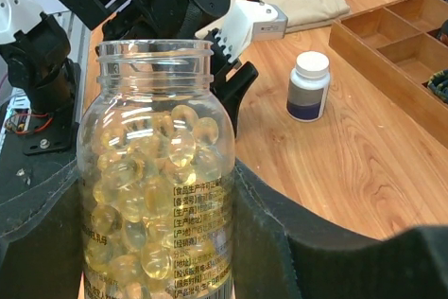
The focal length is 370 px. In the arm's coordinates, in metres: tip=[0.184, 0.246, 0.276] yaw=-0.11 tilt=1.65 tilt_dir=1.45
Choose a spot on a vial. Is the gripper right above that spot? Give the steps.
Vial: pixel (309, 78)
Where the gripper would land: (159, 164)
Error right in the picture ~ 0.154 m
Error up in the picture ~ 0.261 m
Picture right, in the arm's axes = (cos(yaw), sin(yaw)) = (cos(-0.11), sin(-0.11)) = (0.994, -0.110)
Picture up, in the arm's axes = (-sin(yaw), cos(yaw)) = (0.110, 0.994)
Move = error right * picture right + error up * picture up = 0.154 * (0.994, -0.110) + 0.261 * (0.110, 0.994) = (0.182, 0.242) m
Goal = tip + move = (0.184, 0.246) + (0.182, 0.242) = (0.366, 0.488) m
Distance to move = sqrt(0.182**2 + 0.242**2) = 0.303 m
Lined up (within 0.02 m)? 0.303 >= 0.02, so no
